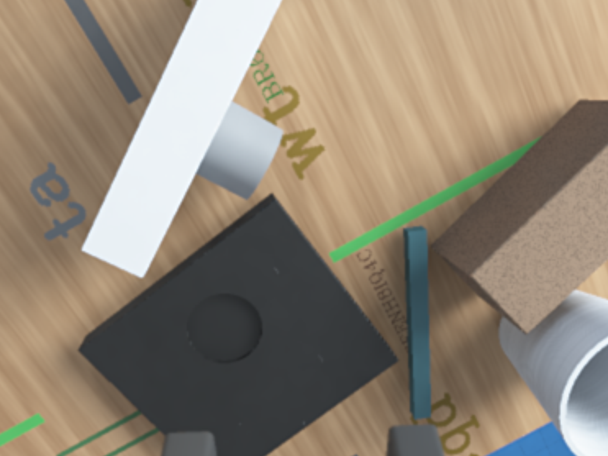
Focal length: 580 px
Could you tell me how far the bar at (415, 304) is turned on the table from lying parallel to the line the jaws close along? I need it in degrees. 86
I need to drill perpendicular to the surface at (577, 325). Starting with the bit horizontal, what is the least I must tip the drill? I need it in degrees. 8
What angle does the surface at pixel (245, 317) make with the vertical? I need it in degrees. 90
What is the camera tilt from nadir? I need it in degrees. 15
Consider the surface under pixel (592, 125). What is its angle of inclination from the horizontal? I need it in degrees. 90
